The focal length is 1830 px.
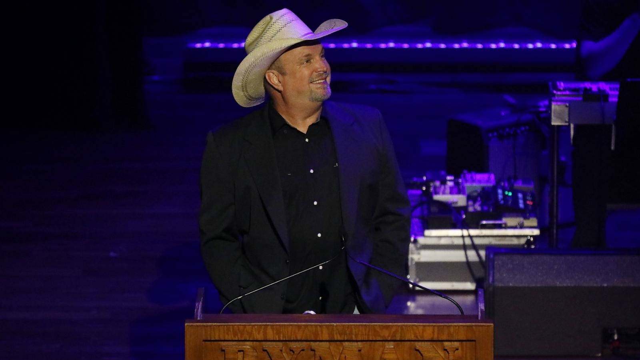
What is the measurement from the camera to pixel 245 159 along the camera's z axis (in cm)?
574

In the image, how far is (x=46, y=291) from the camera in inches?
431

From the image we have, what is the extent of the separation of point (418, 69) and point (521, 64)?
5.19 ft

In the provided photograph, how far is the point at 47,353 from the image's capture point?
9070mm

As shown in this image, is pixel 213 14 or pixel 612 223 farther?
pixel 213 14

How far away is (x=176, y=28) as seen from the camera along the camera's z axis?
3012cm

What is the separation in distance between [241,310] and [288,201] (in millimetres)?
369

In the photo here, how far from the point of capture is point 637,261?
8.40 m

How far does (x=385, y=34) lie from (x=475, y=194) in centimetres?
1919

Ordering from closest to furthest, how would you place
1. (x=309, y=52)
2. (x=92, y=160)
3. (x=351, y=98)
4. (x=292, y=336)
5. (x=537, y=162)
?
(x=292, y=336) → (x=309, y=52) → (x=537, y=162) → (x=92, y=160) → (x=351, y=98)

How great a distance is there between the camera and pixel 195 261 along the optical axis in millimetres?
12117

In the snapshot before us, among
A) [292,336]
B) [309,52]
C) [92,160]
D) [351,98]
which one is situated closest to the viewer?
[292,336]

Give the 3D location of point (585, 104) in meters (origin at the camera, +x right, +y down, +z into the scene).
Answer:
(1.49, -0.42, 10.29)

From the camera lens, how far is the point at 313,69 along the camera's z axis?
5.62 meters

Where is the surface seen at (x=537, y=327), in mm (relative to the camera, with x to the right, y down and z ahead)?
(1005, 682, 8484)

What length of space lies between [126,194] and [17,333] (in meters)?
5.94

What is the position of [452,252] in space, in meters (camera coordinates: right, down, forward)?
(0.77, 0.42, 10.62)

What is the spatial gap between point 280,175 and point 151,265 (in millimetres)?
6258

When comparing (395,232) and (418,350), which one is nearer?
(418,350)

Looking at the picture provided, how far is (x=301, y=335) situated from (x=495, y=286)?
179 inches

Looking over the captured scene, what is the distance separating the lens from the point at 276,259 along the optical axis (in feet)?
18.7

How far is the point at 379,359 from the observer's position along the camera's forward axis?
401 cm

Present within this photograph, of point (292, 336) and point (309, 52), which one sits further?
point (309, 52)
